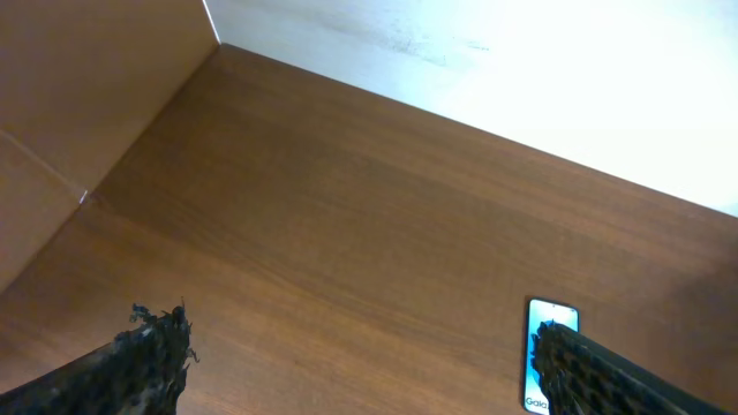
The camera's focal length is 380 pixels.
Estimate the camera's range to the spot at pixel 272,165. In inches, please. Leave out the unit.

26.3

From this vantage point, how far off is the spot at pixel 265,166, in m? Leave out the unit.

0.668

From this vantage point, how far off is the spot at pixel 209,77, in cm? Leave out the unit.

76.0

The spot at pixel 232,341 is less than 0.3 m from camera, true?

No.

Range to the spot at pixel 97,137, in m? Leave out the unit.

0.609

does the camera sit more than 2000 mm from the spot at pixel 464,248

No.

